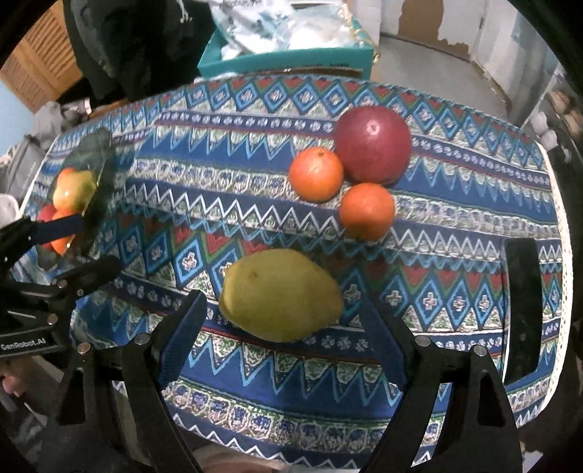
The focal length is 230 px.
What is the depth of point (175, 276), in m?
0.185
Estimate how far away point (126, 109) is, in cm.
29.2
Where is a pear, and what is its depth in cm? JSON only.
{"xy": [276, 294], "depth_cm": 11.7}
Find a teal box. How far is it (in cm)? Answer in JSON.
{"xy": [357, 58], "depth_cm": 30.7}
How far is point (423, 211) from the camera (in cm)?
18.5
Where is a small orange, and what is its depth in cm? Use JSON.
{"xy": [316, 173], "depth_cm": 16.8}
